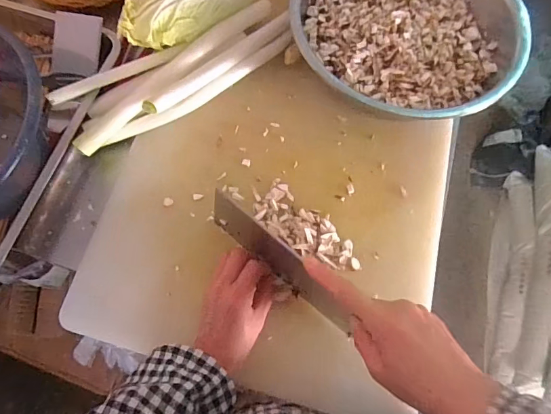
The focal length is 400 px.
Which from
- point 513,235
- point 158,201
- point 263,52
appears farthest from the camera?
point 513,235

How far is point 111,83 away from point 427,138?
1.448 ft

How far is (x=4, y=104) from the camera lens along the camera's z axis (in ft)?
1.800

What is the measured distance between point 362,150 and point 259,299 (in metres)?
0.254

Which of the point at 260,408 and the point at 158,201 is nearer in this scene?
the point at 260,408

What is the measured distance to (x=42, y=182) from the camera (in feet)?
1.580

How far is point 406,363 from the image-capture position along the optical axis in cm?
33.7

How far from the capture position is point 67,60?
1.805 ft

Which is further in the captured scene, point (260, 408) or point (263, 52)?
point (263, 52)

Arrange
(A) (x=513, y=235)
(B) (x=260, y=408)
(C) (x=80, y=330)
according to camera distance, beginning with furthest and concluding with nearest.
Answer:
(A) (x=513, y=235)
(C) (x=80, y=330)
(B) (x=260, y=408)

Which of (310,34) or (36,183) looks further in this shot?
(310,34)

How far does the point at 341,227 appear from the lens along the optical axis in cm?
52.6

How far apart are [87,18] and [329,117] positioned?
370 millimetres

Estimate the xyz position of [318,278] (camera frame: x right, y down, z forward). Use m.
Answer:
(0.037, 0.065, 0.376)

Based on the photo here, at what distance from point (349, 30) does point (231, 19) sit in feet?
0.535

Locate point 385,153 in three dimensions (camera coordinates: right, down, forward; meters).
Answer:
(0.148, -0.075, 0.568)

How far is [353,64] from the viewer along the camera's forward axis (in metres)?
0.522

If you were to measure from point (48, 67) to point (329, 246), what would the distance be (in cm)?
48.2

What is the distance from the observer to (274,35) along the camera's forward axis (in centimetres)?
58.1

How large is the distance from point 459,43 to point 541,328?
0.921 meters

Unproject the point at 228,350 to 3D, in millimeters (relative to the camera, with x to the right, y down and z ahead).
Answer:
(-50, 146, 417)

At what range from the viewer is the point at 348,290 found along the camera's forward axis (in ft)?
1.223

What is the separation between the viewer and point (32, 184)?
488 mm
